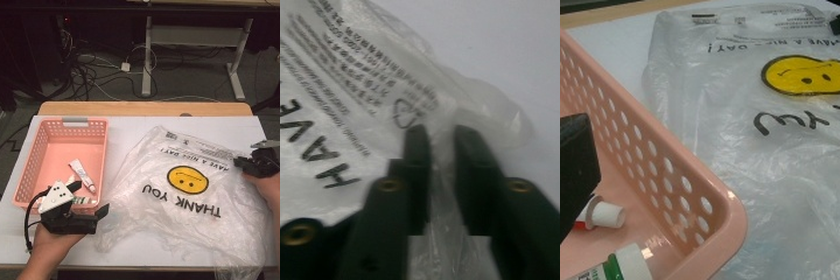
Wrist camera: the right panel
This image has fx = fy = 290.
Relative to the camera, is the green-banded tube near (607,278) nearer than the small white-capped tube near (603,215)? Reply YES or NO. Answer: YES
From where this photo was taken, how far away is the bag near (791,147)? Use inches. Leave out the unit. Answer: 10.0
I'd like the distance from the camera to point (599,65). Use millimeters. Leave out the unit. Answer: 183
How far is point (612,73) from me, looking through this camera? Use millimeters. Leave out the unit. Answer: 325
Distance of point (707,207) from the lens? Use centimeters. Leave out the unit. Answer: 13.1
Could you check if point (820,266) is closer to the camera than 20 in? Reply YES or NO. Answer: YES
